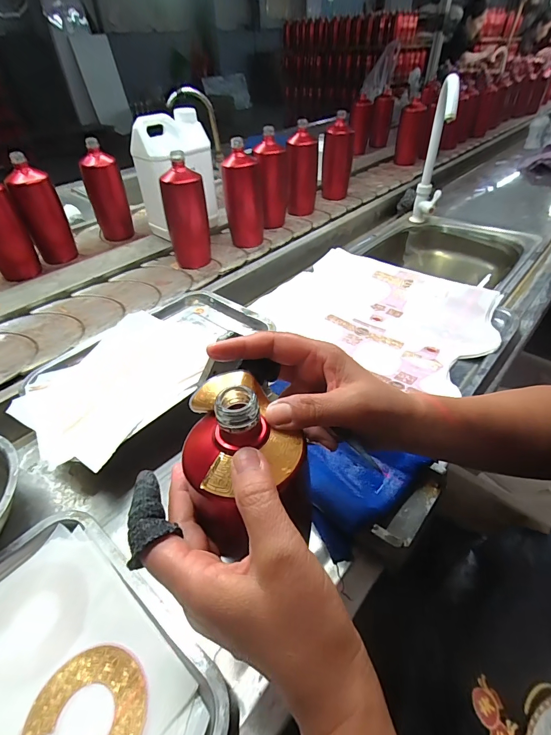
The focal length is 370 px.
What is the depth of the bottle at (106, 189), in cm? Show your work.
Endpoints: (89, 136), (121, 242)
Real size ~ 25.3 cm
Size in pixels = sqrt((121 - 89)**2 + (242 - 136)**2) = 111 px
Distance from the camera = focal length * real size / size in pixels = 370 * 25.3 / 111 = 84.3 cm
